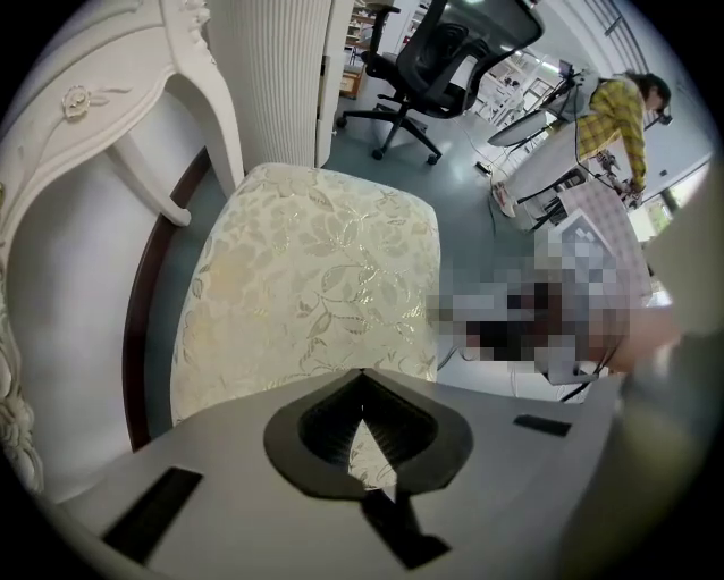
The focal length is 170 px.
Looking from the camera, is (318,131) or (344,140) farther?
(344,140)

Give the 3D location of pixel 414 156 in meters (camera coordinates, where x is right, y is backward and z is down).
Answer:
(0.327, -0.875, -0.828)

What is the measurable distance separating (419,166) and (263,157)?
0.836m

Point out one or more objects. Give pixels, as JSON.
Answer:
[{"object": "cushion", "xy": [318, 284]}, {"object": "white ribbed panel", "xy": [277, 80]}, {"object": "office chair", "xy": [436, 58]}]

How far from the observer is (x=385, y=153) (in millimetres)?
817

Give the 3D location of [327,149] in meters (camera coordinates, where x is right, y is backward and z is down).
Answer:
(-0.149, -0.611, -0.611)

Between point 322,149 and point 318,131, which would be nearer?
point 318,131

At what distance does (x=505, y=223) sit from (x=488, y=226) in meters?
0.239

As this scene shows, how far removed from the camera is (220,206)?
1.729 ft

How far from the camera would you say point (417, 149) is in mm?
900

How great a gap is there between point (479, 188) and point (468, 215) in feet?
1.165

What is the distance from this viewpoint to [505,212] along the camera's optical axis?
3.164ft

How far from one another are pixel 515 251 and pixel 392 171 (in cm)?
95.0

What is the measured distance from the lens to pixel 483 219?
89.5cm

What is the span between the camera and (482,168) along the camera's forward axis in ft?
3.440

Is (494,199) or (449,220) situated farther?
(494,199)

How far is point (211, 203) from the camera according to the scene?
517 millimetres

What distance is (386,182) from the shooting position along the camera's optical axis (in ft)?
2.517
